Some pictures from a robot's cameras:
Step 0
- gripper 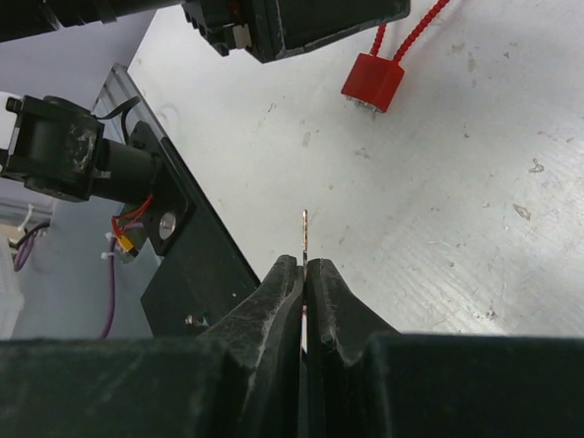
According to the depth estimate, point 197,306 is 387 millimeters from the camera.
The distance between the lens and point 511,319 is 204 millimeters.
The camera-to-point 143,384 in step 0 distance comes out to 32 millimeters.
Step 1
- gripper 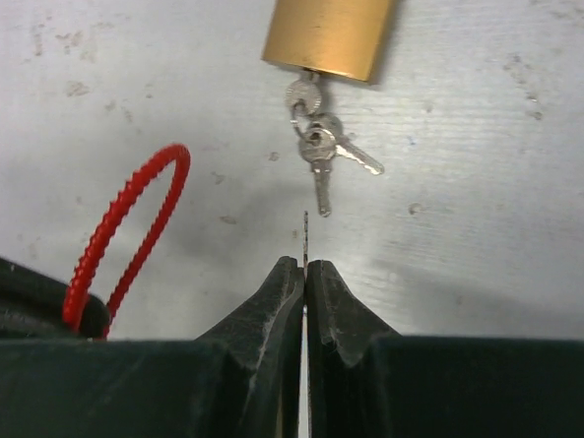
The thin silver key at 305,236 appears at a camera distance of 220 millimeters.
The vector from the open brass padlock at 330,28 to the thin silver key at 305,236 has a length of 100 millimeters.
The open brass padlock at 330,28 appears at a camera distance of 190 millimeters.
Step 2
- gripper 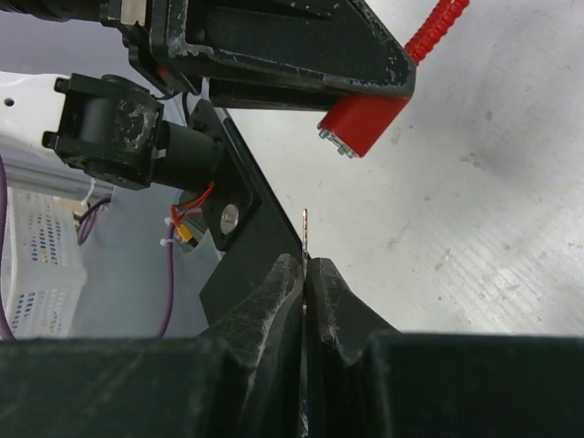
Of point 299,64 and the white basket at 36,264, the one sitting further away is the white basket at 36,264.
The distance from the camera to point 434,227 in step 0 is 243 millimeters.
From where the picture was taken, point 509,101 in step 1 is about 173 millimeters away.
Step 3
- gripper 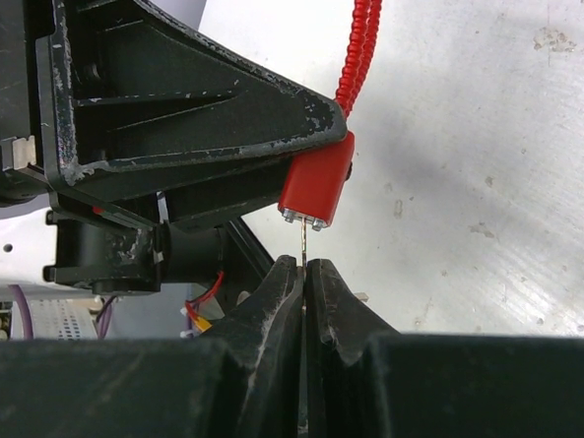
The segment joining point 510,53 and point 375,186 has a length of 113 millimeters.
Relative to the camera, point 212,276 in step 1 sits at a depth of 248 millimeters.
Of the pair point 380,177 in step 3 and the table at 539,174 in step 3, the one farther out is point 380,177 in step 3.
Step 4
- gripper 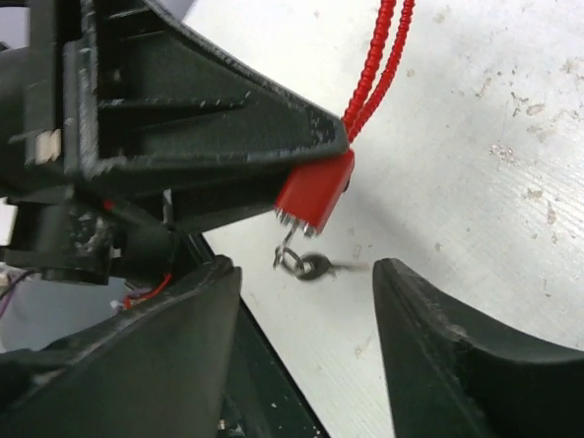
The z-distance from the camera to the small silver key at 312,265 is 348 millimeters.
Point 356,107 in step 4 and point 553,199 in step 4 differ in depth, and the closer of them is point 356,107 in step 4.
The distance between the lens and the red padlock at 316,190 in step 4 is 146 millimeters.
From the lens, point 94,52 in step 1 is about 280 millimeters away.
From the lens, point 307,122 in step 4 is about 144 millimeters away.
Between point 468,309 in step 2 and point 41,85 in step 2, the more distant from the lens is point 41,85 in step 2.
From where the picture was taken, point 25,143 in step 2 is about 345 millimeters away.
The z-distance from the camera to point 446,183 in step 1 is 187 millimeters.
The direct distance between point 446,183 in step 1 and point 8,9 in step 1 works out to 334 millimeters.
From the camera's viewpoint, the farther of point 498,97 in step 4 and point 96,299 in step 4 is point 96,299 in step 4.
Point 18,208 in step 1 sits 324 millimeters from the camera.
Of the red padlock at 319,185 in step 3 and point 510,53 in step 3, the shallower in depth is the red padlock at 319,185 in step 3.
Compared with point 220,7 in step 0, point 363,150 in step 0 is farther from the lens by 125 millimeters.
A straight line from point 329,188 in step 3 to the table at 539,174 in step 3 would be 128 millimeters long.
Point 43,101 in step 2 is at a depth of 345 millimeters.
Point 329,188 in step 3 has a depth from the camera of 137 millimeters.
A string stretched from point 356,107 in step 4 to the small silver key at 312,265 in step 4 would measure 211 millimeters.
